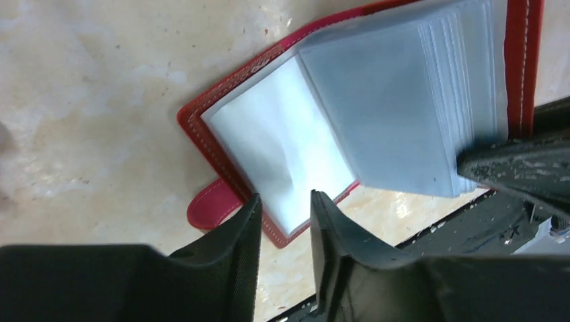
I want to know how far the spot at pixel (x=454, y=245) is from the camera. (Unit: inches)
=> 10.9
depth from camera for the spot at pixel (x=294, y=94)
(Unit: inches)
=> 5.6
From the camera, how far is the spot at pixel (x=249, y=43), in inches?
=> 5.1
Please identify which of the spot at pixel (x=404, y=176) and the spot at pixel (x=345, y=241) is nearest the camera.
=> spot at pixel (x=345, y=241)
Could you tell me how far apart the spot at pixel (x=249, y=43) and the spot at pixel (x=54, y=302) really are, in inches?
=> 4.7
